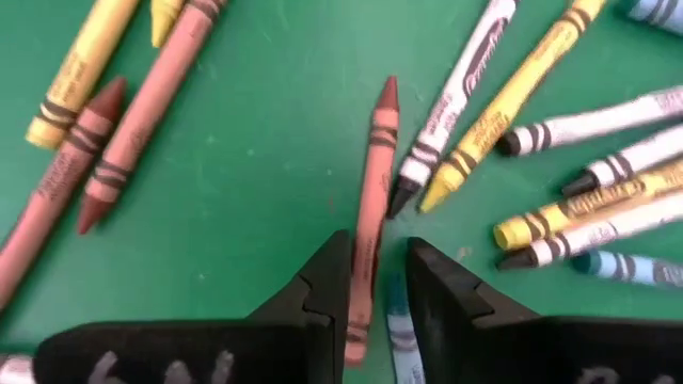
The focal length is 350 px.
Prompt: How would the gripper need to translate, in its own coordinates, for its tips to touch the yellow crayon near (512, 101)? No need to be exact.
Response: Right 4 centimetres, then up 4 centimetres, then forward 2 centimetres.

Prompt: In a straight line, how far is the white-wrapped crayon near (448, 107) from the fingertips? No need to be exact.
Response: 5 centimetres.

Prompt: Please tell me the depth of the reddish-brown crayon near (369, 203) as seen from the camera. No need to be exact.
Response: 11 centimetres.

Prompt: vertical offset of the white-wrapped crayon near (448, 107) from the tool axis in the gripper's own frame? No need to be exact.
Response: Up 4 centimetres.

